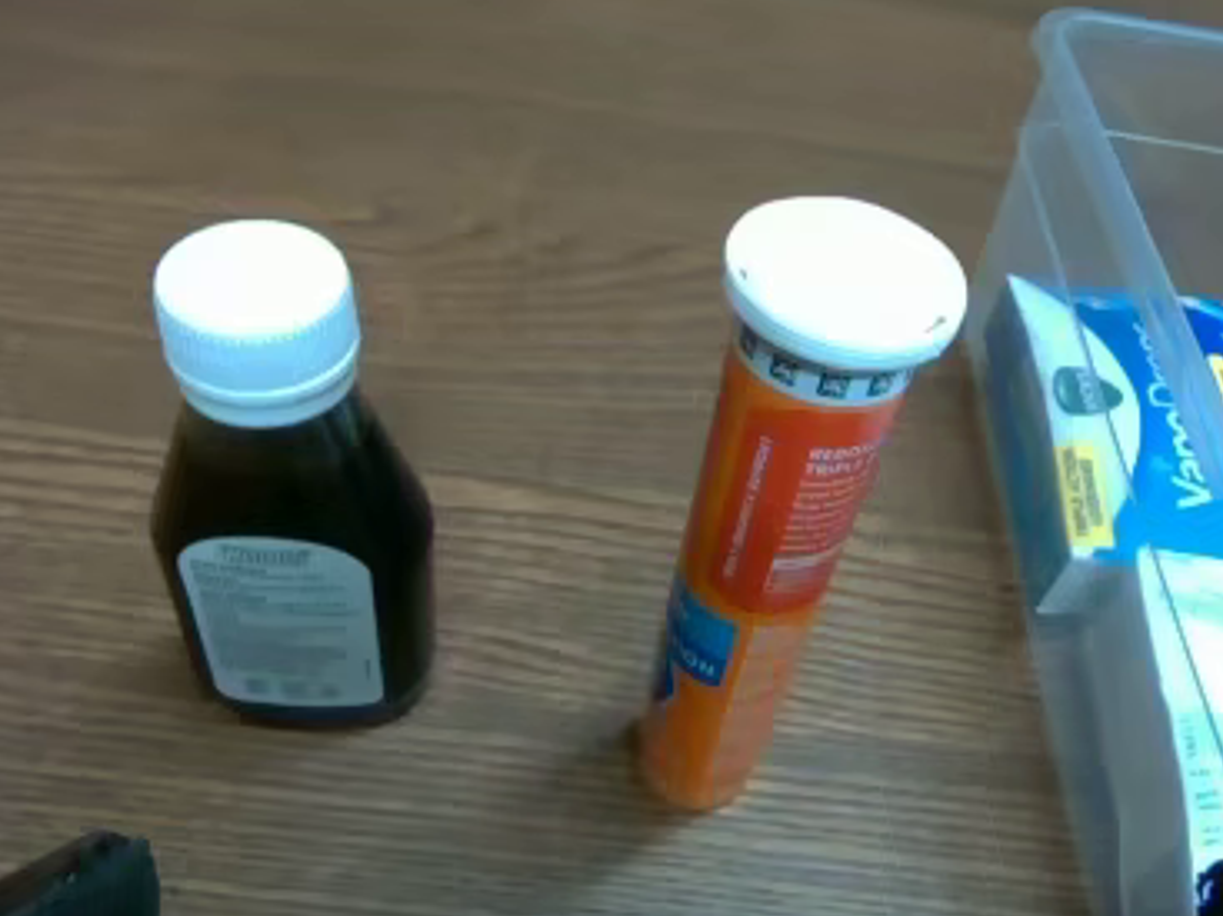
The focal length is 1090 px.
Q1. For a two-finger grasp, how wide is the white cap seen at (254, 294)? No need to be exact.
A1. 1 in

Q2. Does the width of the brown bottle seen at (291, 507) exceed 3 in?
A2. No

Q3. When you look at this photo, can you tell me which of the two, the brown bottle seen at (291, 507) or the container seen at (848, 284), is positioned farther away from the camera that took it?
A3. The brown bottle

